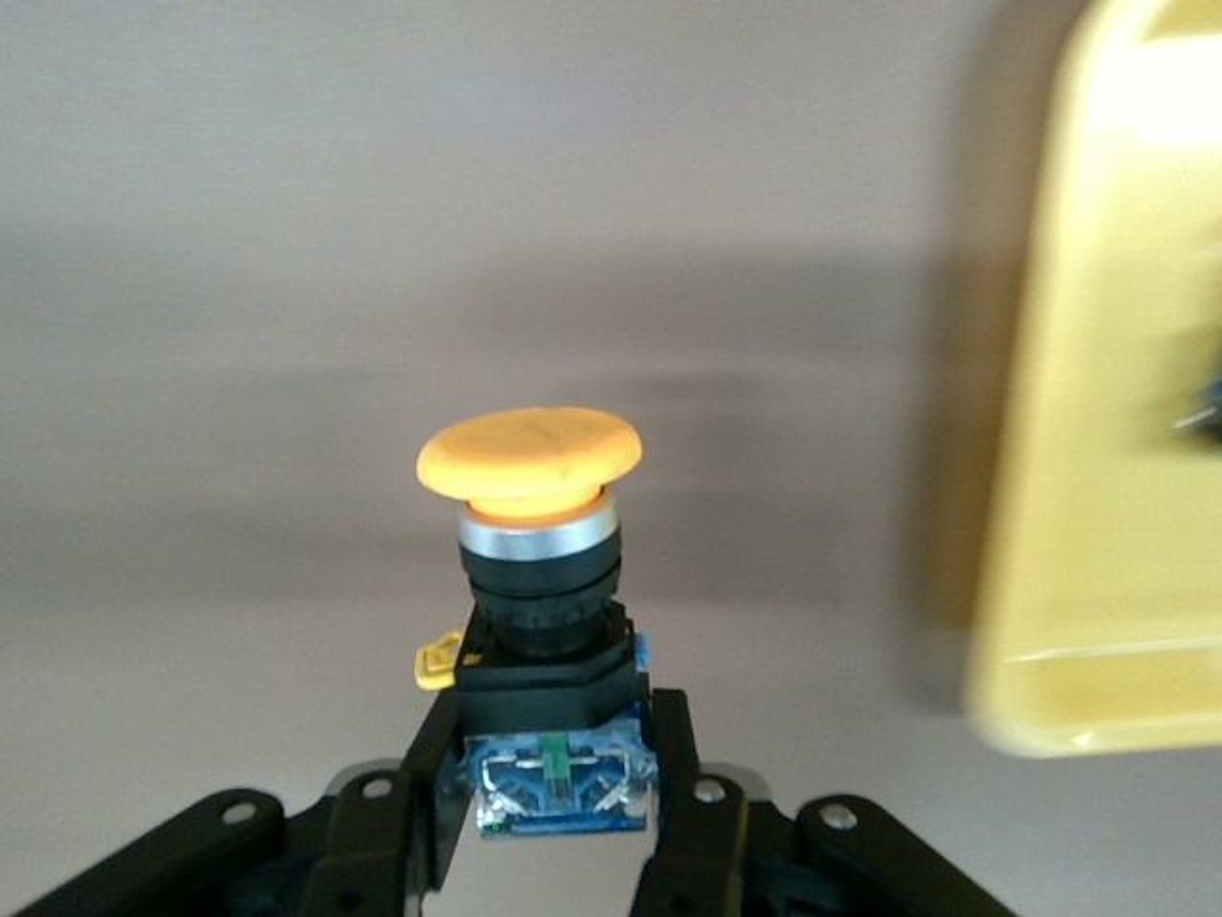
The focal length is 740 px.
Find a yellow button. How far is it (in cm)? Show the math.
Pixel: (527, 463)
Endpoints: (417, 465), (634, 465)
Span in pixels = 634 − 417 = 217 px
Physical span ≈ 4.0 cm
Distance = focal length × physical span / span in pixels = 740 × 4.0 / 217 = 13.6 cm
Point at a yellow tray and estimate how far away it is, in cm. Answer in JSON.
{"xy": [1096, 658], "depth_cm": 29.2}
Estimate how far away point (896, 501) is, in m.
0.263
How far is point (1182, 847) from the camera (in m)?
0.334
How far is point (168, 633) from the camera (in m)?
0.266
